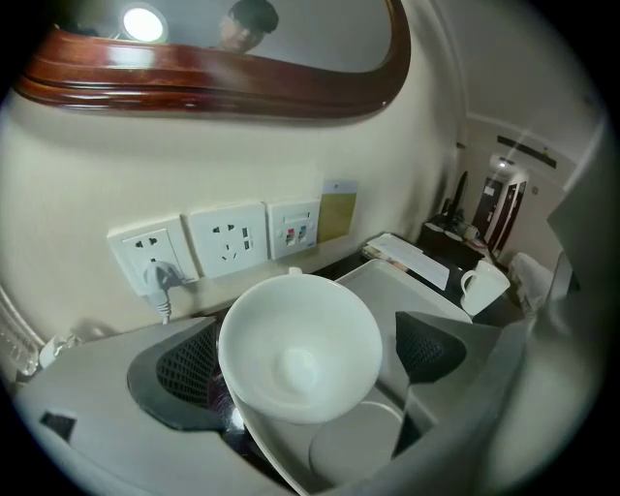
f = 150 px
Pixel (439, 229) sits 854 mm from the camera.
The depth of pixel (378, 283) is 249 mm.
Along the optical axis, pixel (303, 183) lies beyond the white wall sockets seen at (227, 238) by 39 mm.
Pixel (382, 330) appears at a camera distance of 170 mm.
